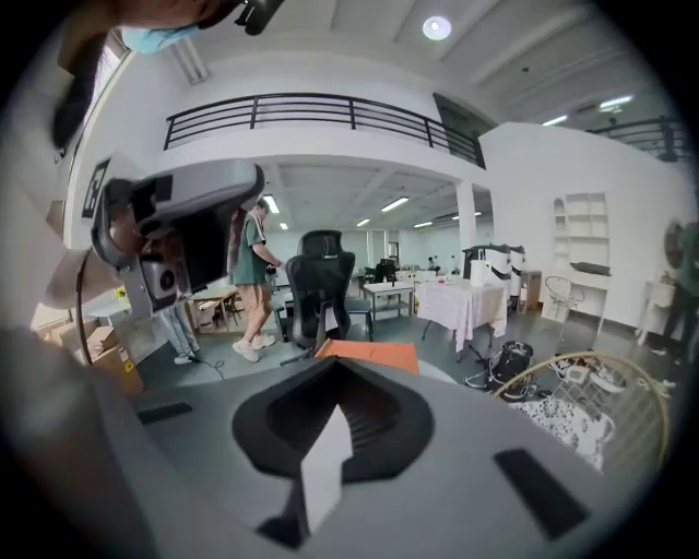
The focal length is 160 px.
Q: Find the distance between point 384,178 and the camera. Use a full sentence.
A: Point 384,178 has a depth from the camera of 265 cm.
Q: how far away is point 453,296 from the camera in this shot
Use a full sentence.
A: The range from the camera to point 453,296 is 119 cm.
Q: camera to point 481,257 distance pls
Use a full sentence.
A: Looking through the camera, point 481,257 is about 194 cm away.
